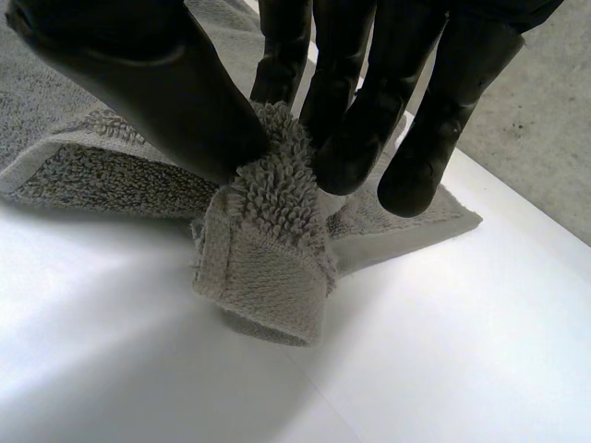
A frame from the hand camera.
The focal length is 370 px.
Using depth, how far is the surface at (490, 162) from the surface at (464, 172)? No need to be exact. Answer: around 89 millimeters
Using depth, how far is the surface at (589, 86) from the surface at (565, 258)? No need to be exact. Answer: around 240 millimeters
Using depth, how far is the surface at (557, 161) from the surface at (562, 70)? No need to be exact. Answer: around 125 millimeters
